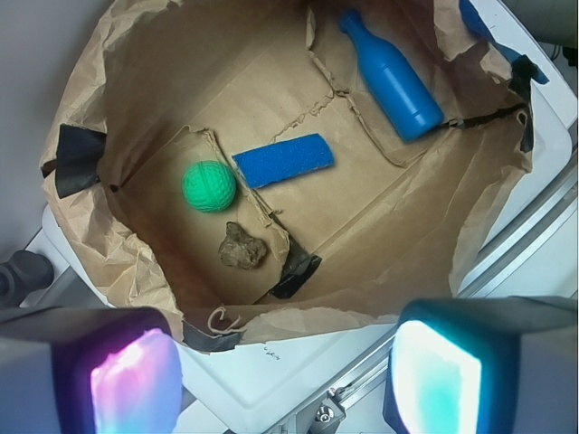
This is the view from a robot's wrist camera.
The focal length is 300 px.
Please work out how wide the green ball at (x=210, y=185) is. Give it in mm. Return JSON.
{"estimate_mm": 39}
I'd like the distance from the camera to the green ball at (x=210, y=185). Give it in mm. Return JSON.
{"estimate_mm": 213}
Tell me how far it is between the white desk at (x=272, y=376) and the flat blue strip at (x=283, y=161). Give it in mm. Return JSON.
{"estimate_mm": 189}
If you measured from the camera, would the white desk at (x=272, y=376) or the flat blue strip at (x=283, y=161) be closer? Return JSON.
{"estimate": "flat blue strip"}
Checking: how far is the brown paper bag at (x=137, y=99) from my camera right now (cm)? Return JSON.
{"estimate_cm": 21.9}
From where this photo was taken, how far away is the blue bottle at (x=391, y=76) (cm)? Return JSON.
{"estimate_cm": 21.1}
